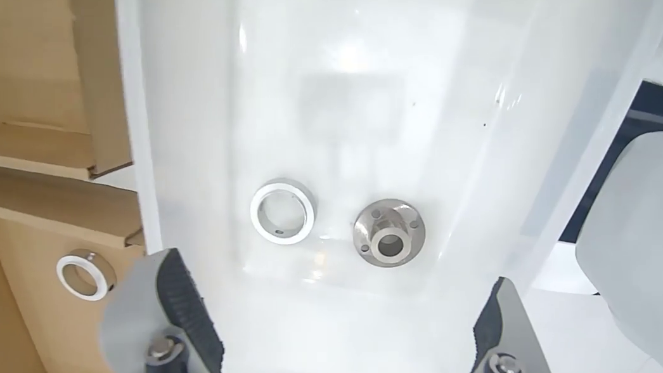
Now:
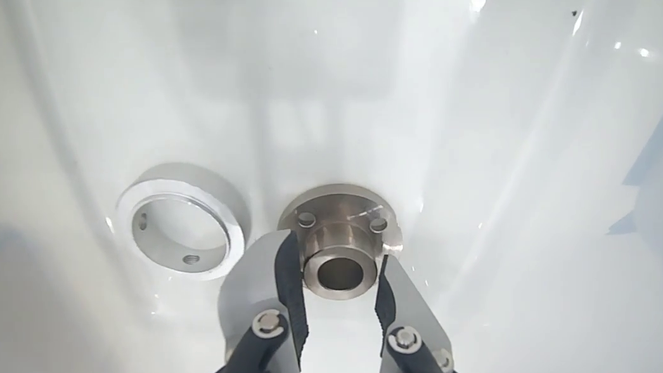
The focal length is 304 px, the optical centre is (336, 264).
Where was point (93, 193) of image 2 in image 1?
[237, 187]
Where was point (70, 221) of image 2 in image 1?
[217, 202]
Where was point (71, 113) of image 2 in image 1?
[241, 146]
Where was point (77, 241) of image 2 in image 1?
[216, 215]
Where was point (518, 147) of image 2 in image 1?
[468, 182]
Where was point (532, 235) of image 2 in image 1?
[483, 237]
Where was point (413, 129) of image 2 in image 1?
[411, 169]
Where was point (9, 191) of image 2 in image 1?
[189, 181]
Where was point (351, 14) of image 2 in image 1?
[383, 115]
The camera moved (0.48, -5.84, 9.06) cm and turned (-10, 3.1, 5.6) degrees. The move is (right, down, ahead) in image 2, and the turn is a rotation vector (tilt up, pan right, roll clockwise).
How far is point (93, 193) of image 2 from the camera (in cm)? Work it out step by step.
Match in image 1: (237, 187)
Lens distortion: too large to triangulate
Estimated depth ≈ 11.8 cm
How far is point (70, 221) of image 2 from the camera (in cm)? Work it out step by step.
Match in image 1: (217, 202)
Lens distortion: too large to triangulate
Estimated depth ≈ 12.6 cm
